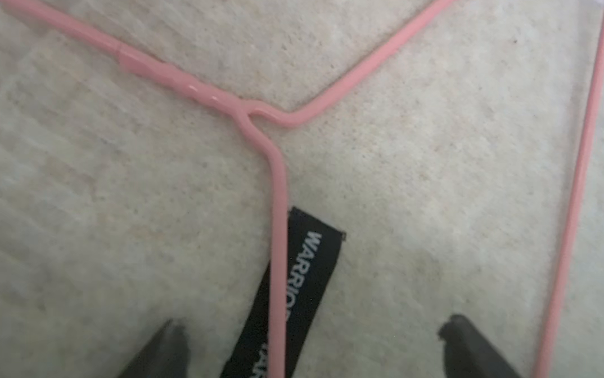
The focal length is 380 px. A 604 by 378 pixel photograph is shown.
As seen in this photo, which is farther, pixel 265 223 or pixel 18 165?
pixel 265 223

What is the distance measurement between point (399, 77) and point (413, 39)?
1.6 centimetres

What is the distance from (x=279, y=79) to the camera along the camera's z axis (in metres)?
0.11

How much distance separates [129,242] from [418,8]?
0.12 metres

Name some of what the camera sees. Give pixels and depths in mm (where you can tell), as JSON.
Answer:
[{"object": "pink wire hanger", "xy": [384, 47]}, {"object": "black label", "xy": [309, 262], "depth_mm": 111}]

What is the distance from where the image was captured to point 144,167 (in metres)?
0.10

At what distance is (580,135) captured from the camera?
16.4cm

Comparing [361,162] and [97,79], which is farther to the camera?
[361,162]

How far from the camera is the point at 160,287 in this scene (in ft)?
0.32

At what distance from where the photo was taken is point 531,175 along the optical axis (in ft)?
0.49

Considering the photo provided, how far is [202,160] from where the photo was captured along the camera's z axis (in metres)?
0.10

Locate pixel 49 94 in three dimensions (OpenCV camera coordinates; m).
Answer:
(-0.060, -0.021, 0.089)

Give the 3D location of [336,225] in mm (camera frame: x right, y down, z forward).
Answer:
(10, 9, 117)

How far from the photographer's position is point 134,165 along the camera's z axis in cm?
9.5

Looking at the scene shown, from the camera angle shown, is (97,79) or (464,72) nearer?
(97,79)

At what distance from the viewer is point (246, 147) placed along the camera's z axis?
107 millimetres

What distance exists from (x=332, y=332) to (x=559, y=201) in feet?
0.36

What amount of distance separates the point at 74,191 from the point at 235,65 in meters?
0.05
